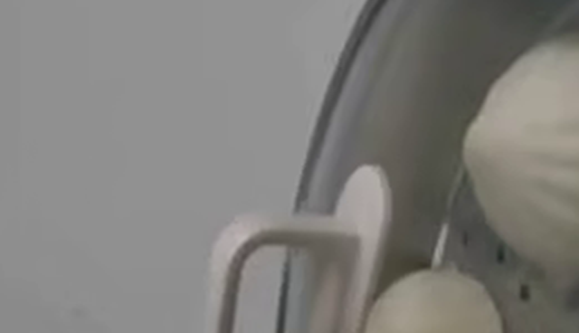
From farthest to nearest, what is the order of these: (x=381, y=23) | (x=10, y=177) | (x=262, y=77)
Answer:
(x=262, y=77), (x=10, y=177), (x=381, y=23)

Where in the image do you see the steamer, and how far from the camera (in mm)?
(396, 130), 342 mm

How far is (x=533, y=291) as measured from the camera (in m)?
0.305

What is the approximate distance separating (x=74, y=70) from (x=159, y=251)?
0.156 metres

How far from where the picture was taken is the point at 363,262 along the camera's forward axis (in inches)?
9.77

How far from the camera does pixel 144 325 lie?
57.2 centimetres

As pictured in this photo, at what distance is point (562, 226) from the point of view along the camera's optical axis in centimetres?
24.3

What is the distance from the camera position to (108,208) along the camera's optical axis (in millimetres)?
560

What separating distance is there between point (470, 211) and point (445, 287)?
0.046 metres

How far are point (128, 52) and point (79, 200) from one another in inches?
4.72

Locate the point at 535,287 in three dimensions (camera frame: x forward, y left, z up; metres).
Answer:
(0.304, -0.092, -0.047)

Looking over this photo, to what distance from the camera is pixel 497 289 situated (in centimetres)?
32.6

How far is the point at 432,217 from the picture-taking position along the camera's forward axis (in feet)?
1.193

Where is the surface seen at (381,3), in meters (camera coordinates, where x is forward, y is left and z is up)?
(0.299, -0.033, 0.062)

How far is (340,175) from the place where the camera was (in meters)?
0.349

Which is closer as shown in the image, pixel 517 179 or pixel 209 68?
pixel 517 179

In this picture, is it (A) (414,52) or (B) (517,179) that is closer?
(B) (517,179)
